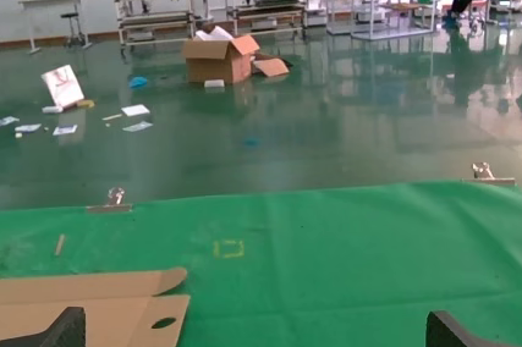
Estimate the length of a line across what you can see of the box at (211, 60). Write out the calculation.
Real size ≈ 60.8 cm
Endpoints: (188, 62), (250, 59)
Size in pixels = √((250 − 188)² + (62 − 59)²) = 62 px
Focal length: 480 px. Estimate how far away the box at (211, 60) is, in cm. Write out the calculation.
Distance = focal length × real size / size in pixels = 480 × 60.8 / 62 = 470.7 cm
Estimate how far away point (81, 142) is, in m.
3.528
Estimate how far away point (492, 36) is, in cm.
596.3
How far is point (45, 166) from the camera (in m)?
3.138
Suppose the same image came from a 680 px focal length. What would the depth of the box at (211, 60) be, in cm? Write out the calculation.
Distance = focal length × real size / size in pixels = 680 × 60.8 / 62 = 666.8 cm
